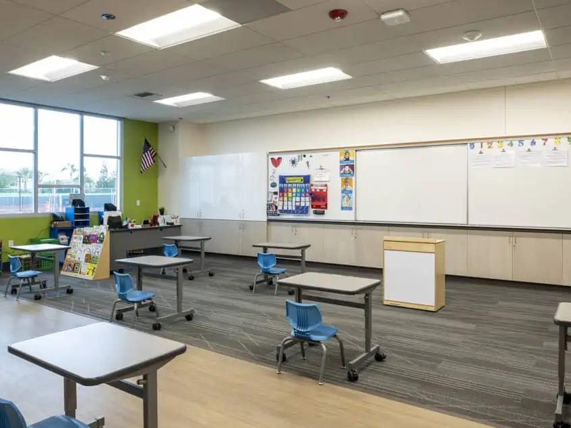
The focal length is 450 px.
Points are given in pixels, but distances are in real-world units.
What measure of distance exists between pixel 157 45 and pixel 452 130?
17.9 feet

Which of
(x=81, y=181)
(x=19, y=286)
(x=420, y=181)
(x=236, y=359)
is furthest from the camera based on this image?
(x=81, y=181)

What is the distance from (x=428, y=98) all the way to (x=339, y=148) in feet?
6.68

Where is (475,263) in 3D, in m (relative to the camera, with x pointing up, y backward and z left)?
(-0.87, -8.15, -3.40)

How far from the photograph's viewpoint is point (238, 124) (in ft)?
37.3

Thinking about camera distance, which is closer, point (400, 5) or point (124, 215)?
point (400, 5)

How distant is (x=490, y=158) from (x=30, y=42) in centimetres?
726

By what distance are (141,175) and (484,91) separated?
8260 millimetres

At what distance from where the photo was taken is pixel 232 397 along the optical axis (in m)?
3.48

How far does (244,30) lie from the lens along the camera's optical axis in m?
5.08

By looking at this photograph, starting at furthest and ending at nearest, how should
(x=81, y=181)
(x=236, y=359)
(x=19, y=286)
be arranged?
(x=81, y=181) > (x=19, y=286) > (x=236, y=359)

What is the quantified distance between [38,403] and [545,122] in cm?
803

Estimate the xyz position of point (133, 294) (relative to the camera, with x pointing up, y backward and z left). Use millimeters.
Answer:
(-970, -5413, 1828)

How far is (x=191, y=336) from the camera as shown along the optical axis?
197 inches

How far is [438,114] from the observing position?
28.0 feet

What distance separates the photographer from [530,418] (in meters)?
3.16

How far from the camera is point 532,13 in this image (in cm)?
467

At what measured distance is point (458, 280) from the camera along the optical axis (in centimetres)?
833

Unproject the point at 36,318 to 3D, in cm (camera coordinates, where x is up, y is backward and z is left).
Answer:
(-131, -563, 313)

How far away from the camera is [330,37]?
534cm

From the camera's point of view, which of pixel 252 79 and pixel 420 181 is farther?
pixel 420 181

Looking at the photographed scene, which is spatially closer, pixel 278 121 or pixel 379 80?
pixel 379 80

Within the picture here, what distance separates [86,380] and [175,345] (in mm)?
553
